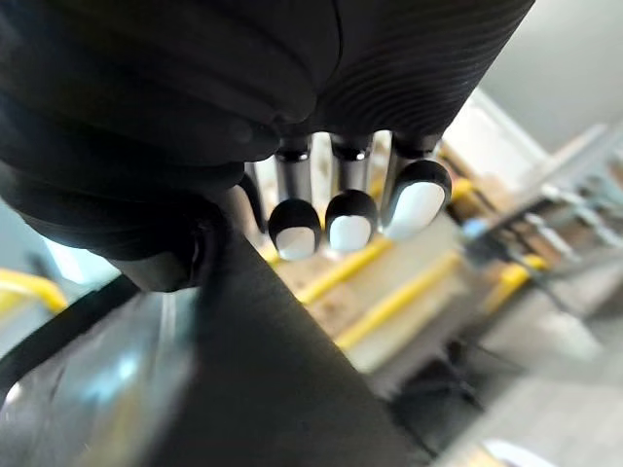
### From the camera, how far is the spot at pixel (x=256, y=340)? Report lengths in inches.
2.4 inches.

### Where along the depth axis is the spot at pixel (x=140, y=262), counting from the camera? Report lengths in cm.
7.2 centimeters.

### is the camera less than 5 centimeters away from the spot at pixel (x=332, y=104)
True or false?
False.

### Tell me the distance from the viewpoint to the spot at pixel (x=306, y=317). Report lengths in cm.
6.8 centimeters.

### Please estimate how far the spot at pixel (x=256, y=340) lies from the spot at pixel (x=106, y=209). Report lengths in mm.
41 millimeters.

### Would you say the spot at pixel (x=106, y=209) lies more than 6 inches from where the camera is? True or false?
False.

